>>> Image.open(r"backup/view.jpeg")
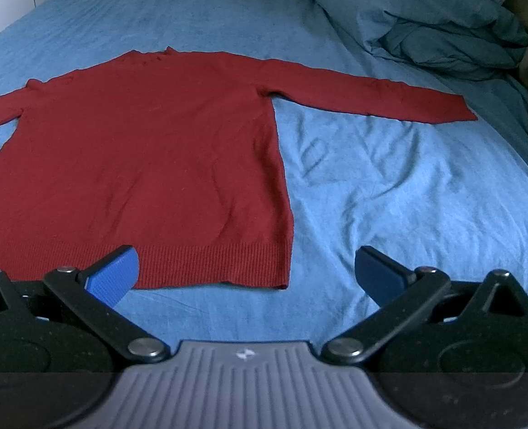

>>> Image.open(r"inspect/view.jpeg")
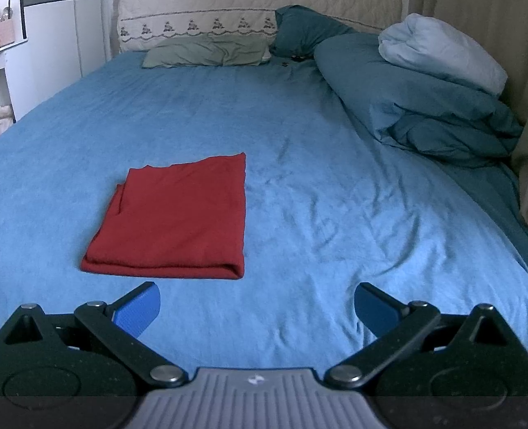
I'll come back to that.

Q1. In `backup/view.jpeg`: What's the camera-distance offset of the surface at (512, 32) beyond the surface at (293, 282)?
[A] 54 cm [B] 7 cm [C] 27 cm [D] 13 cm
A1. [C] 27 cm

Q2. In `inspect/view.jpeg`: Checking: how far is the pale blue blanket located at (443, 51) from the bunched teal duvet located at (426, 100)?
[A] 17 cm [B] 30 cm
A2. [A] 17 cm

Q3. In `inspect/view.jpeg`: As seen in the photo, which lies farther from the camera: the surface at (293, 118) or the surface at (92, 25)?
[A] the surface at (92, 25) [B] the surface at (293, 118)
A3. [A] the surface at (92, 25)

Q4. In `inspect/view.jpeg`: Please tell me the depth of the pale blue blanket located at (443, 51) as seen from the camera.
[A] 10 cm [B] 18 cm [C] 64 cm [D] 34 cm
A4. [C] 64 cm

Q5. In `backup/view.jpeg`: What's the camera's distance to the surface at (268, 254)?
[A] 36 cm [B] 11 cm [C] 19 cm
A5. [A] 36 cm

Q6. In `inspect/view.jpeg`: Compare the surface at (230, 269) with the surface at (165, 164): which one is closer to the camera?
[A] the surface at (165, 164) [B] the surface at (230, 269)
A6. [B] the surface at (230, 269)

